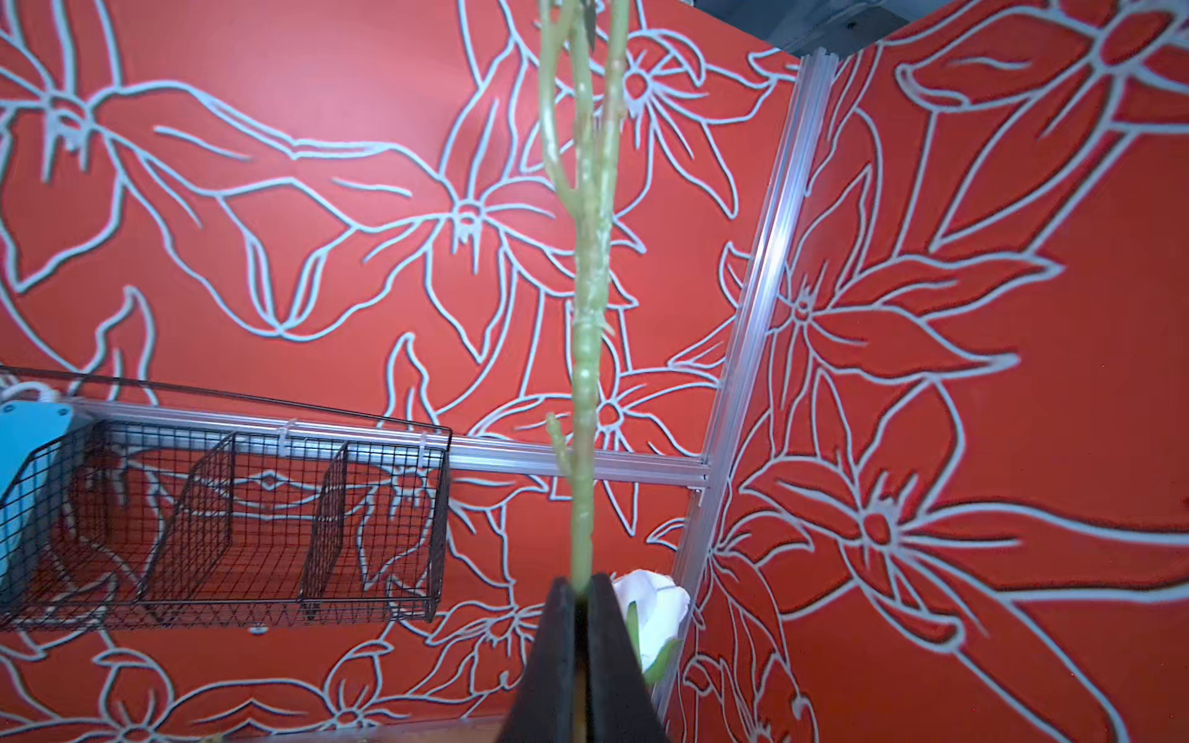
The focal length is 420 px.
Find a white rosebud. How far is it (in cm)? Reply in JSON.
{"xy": [662, 599], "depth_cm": 25.4}
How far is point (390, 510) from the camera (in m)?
0.534
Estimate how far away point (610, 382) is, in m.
0.574
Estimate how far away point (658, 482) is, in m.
0.593
